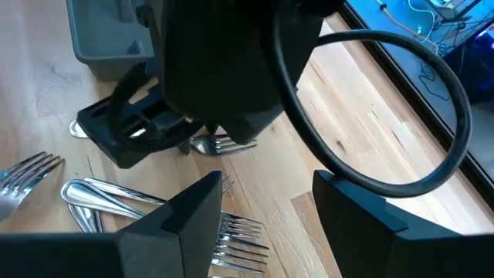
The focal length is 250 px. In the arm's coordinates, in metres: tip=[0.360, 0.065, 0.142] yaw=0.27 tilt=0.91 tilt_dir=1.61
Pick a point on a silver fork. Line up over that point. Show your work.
Silver fork: pixel (25, 174)
Spot straight below the gripper: (212, 235)
Offset right in the image ≈ -0.171 m
Offset up in the image ≈ 0.041 m
Image right, in the arm's axes = (cos(yaw), sin(yaw)) = (cos(0.27), sin(0.27)) = (0.964, 0.267)
Image up, in the arm's axes = (-sin(yaw), cos(yaw)) = (-0.267, 0.964)
Move = offset right * image right + offset up * image up = -0.171 * (0.964, 0.267) + 0.041 * (-0.267, 0.964) = (-0.176, -0.006) m
Goal = tip + move = (0.360, 0.065) + (-0.176, -0.006) = (0.184, 0.059) m
Distance to move = sqrt((-0.176)^2 + (-0.006)^2) = 0.176 m
Lined up before moving (within 0.02 m)? 0.176 >= 0.02, so no
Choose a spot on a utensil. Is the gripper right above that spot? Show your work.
Utensil: pixel (211, 145)
Spot straight below the gripper: (212, 235)
Offset right in the image ≈ -0.009 m
Offset up in the image ≈ 0.098 m
Image right, in the arm's axes = (cos(yaw), sin(yaw)) = (cos(0.27), sin(0.27)) = (0.964, 0.267)
Image up, in the arm's axes = (-sin(yaw), cos(yaw)) = (-0.267, 0.964)
Move = offset right * image right + offset up * image up = -0.009 * (0.964, 0.267) + 0.098 * (-0.267, 0.964) = (-0.035, 0.092) m
Goal = tip + move = (0.360, 0.065) + (-0.035, 0.092) = (0.325, 0.157) m
Distance to move = sqrt((-0.035)^2 + 0.092^2) = 0.098 m
Lined up (within 0.02 m)? 0.098 >= 0.02, so no
